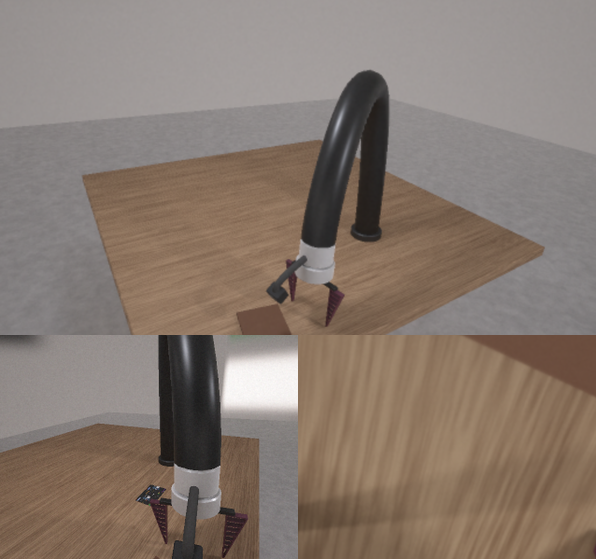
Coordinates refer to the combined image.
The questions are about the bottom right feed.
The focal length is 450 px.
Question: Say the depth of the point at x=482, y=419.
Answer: Estimated at 4.1in.

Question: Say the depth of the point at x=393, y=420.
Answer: Estimated at 4.0in.

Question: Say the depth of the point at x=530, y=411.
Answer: Estimated at 4.1in.

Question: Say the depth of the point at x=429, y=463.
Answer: Estimated at 4.3in.

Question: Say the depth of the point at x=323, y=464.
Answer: Estimated at 4.2in.

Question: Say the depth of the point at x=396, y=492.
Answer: Estimated at 4.5in.

